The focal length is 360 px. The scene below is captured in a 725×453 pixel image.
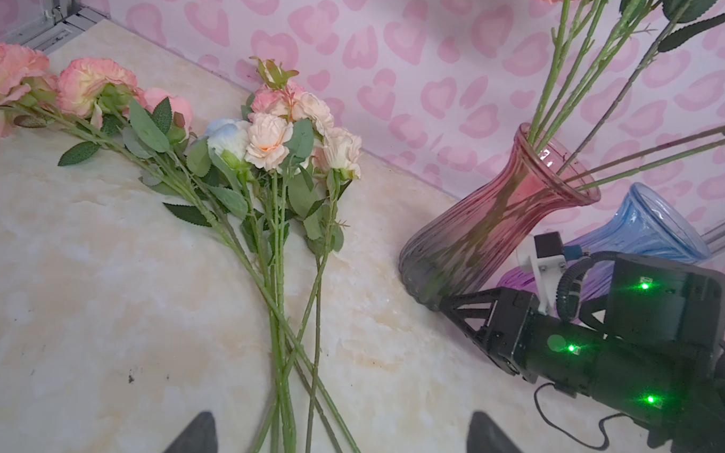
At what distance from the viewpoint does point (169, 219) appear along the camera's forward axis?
35.1cm

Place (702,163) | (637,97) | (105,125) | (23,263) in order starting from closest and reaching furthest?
(23,263)
(105,125)
(637,97)
(702,163)

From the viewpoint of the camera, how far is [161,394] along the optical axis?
10.32 inches

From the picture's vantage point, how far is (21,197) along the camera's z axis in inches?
11.41

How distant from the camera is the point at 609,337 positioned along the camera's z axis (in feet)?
1.047

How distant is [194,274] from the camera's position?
331 millimetres

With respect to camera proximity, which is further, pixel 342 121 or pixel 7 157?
pixel 342 121

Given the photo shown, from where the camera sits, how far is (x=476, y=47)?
543 mm

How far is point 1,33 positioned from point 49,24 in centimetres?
5.6

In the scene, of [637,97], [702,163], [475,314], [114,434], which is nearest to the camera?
[114,434]

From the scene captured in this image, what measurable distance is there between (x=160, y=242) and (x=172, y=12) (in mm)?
365

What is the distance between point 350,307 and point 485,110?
39.9cm

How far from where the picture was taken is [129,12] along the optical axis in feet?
1.663

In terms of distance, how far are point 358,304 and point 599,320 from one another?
23.5 centimetres

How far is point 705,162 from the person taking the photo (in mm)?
666

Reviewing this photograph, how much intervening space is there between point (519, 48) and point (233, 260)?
0.493m

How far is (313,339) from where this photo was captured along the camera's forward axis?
357mm

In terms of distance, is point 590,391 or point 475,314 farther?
point 475,314

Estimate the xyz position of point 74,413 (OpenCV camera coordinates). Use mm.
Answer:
(-196, 119, 230)

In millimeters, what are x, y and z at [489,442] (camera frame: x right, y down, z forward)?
(28, 46, 83)

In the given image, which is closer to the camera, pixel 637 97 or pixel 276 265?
pixel 276 265

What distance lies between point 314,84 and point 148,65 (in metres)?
0.238

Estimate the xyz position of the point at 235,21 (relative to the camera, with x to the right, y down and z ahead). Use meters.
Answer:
(-0.189, -0.283, 0.517)
